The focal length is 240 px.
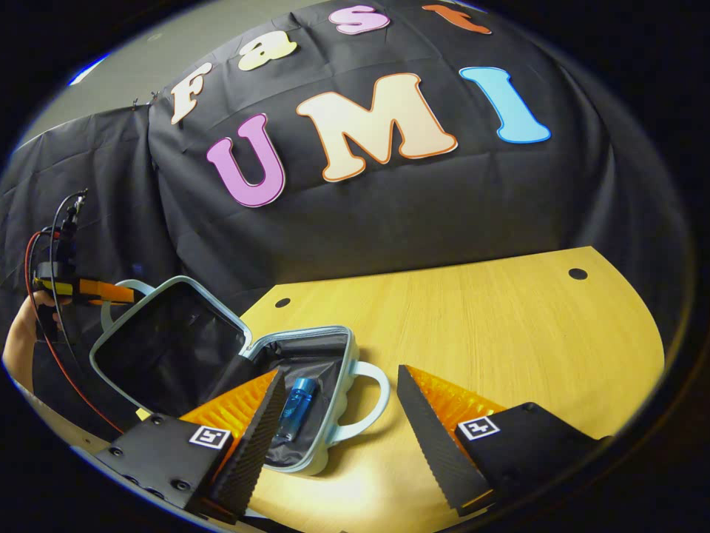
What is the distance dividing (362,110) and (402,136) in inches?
5.24

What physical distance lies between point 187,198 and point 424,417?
38.54 inches

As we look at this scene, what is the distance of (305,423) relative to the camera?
268 mm

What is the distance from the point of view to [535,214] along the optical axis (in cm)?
48.5

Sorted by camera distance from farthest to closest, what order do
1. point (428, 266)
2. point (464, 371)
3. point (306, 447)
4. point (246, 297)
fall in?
point (246, 297) → point (428, 266) → point (464, 371) → point (306, 447)

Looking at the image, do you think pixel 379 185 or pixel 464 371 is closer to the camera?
pixel 464 371

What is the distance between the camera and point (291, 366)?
40.6cm

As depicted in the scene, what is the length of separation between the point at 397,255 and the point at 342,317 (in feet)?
0.817

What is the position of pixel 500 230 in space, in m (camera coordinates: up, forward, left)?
(0.110, 0.542, -0.390)

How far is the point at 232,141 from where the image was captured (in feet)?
1.936

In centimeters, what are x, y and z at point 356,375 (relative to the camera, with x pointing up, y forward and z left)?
(-19.0, 33.0, -0.4)

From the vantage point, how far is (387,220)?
612 mm

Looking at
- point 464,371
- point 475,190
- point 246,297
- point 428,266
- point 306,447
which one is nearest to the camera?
point 306,447

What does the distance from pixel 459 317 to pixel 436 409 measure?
38.7 cm

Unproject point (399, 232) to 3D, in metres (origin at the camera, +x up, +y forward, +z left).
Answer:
(0.104, 0.620, -0.120)

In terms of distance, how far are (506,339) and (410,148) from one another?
1.701ft

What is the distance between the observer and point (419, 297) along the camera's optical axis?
0.545 m

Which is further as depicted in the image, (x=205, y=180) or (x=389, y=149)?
(x=205, y=180)

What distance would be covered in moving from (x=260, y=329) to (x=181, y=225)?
598 millimetres

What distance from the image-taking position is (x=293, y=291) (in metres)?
0.745

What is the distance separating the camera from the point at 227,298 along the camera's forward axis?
826 mm

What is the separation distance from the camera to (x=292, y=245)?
716 millimetres

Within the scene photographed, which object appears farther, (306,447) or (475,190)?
(475,190)
